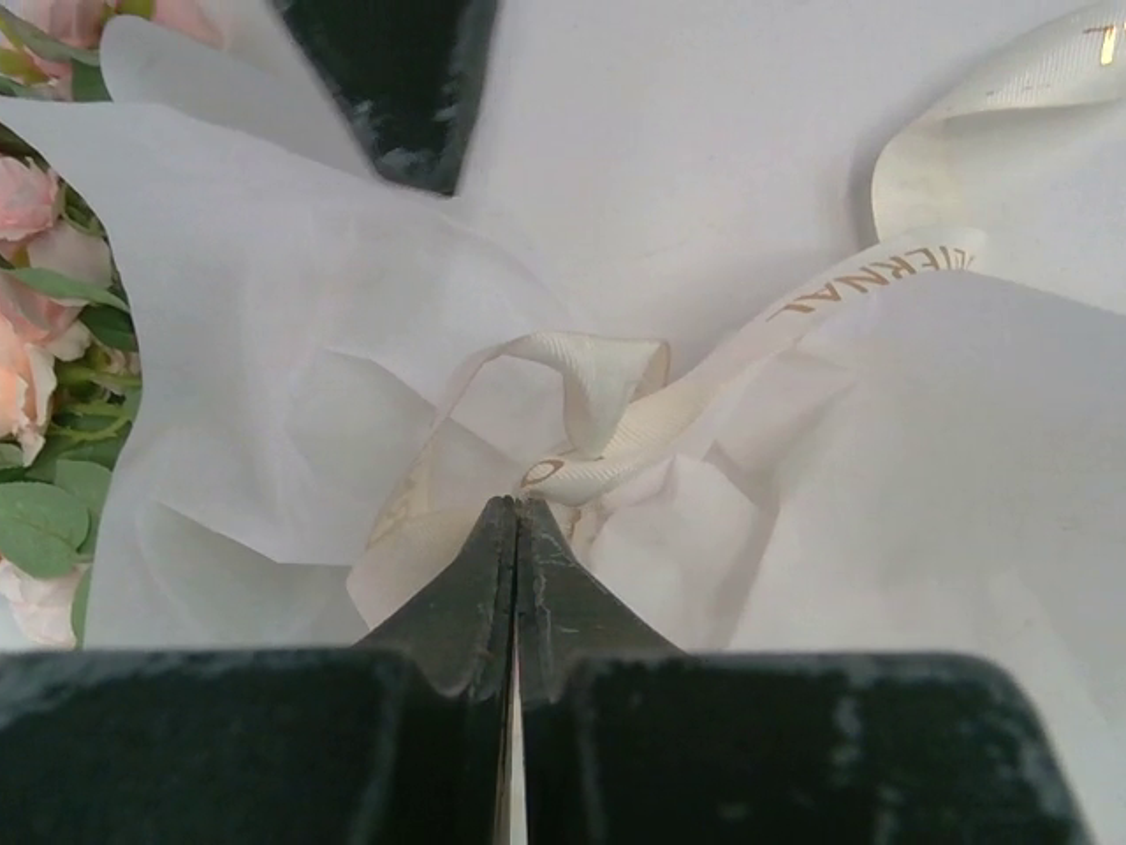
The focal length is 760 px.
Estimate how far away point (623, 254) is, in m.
0.252
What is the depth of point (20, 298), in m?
0.271
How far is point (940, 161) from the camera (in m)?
0.209
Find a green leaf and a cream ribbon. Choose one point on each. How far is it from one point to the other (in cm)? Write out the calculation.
Green leaf: pixel (32, 520), depth ≈ 29.0 cm
Cream ribbon: pixel (1116, 48), depth ≈ 19.0 cm
Difference across the image ≈ 36.5 cm
Depth difference = 29.0 - 19.0 = 10.0 cm
Total distance = √(difference across the image² + depth difference²) = √(36.5² + 10.0²) = 37.8 cm
